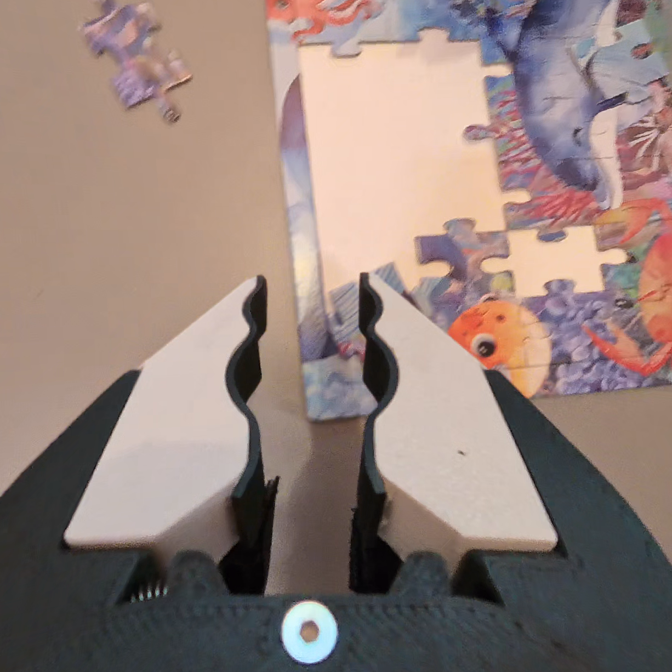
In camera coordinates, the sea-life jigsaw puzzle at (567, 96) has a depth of 23.5 centimeters.
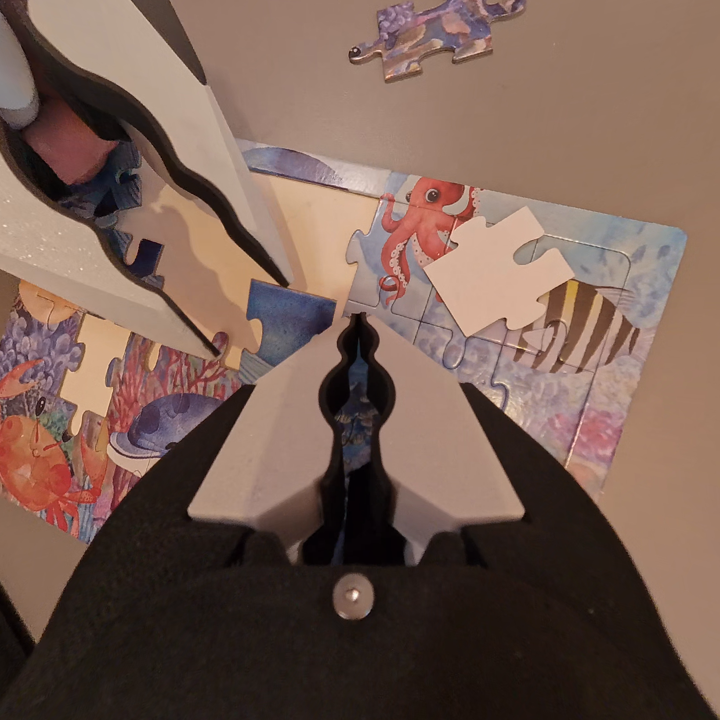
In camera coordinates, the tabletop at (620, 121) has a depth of 13.7 centimeters.
